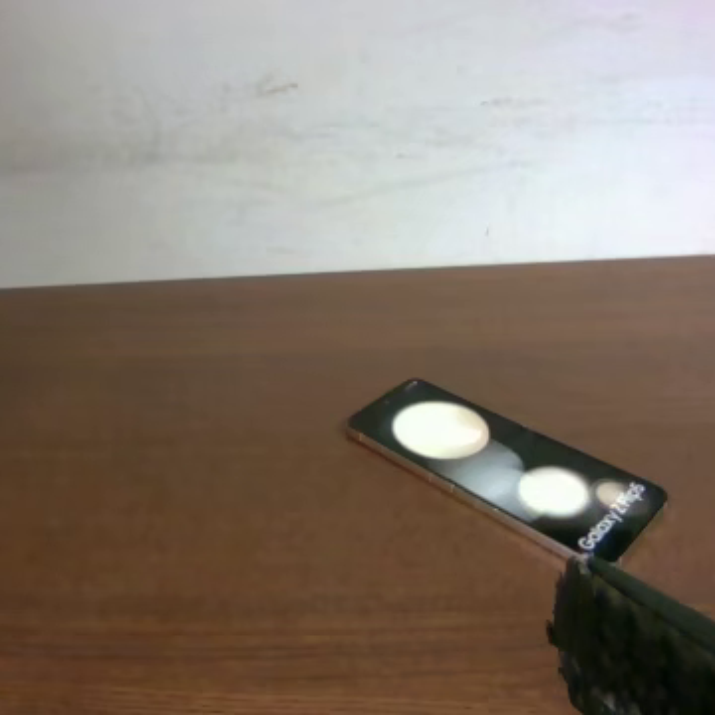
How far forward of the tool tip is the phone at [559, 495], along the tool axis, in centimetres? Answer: 20.3 cm
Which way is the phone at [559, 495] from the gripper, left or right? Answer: Right
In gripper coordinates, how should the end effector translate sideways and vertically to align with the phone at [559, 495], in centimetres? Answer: Right by 15.5 cm; down by 14.3 cm
